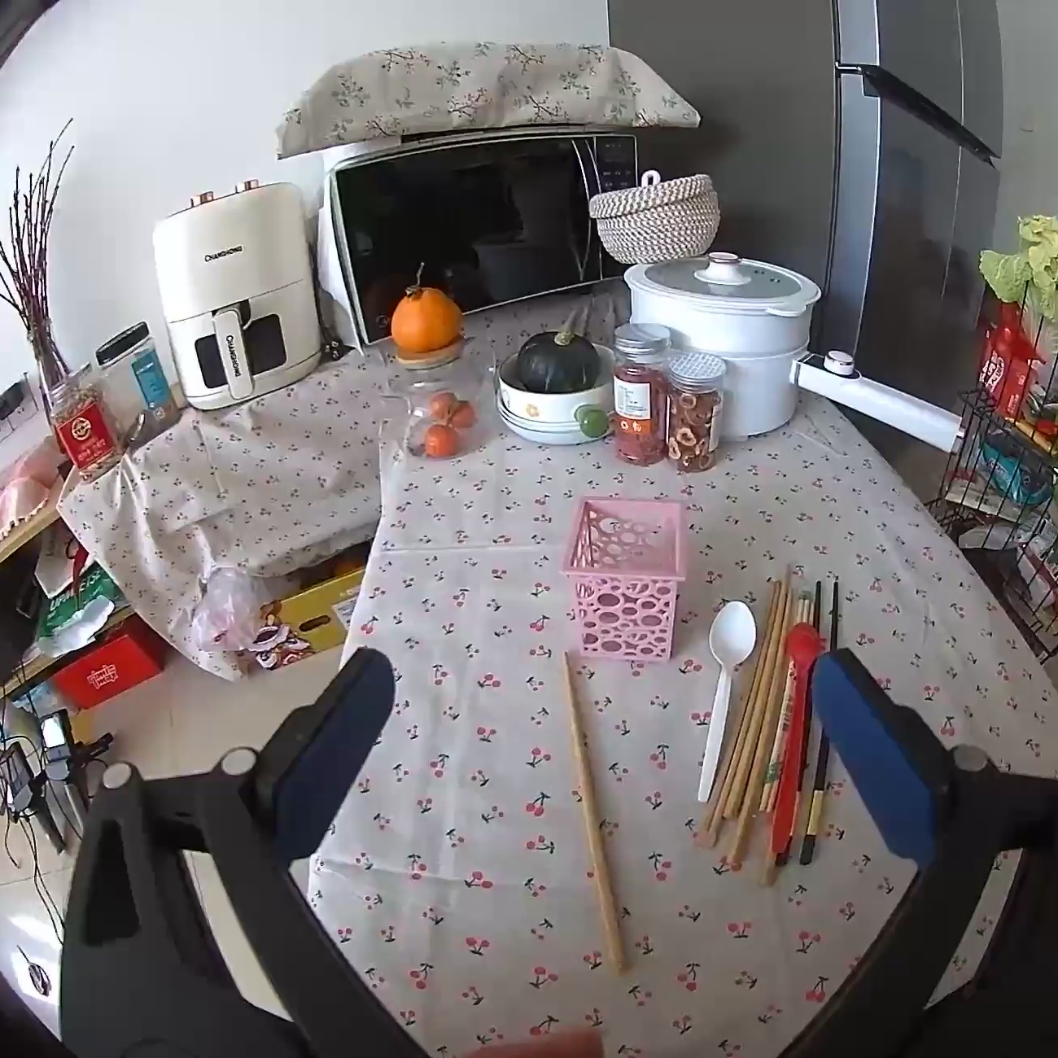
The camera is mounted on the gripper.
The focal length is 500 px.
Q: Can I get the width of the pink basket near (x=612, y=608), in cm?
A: 7.1 cm
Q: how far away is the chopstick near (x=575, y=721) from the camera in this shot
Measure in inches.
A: 12.7 in
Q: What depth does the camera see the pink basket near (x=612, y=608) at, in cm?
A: 32.7 cm
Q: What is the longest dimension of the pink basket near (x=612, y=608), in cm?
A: 11.7 cm
